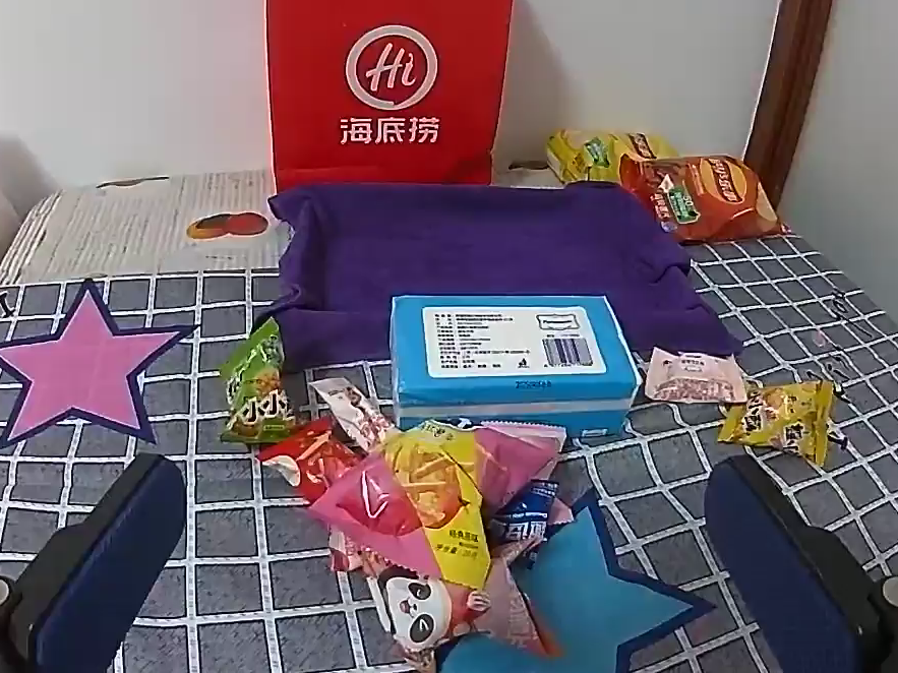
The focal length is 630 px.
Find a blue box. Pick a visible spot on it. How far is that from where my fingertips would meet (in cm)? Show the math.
Where the fingertips would meet: pixel (445, 445), depth ~ 13.1 cm
Blue box: pixel (466, 357), depth ~ 38.8 cm
Forward = object depth - fingertip depth = 38.8 - 13.1 = 25.7 cm
Right of the fingertips ~ 1.2 cm
Down from the fingertips ~ 1.2 cm
Distance = sqrt(forward**2 + right**2 + down**2) = sqrt(25.7**2 + 1.2**2 + 1.2**2) = 25.8 cm
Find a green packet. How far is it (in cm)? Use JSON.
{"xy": [262, 417], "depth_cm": 36.7}
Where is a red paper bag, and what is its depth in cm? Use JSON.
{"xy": [386, 32], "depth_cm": 52.9}
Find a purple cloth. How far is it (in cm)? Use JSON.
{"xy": [364, 247], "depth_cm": 57.5}
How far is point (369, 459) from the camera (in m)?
0.311
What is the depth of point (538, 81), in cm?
73.2
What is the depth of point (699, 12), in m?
0.725
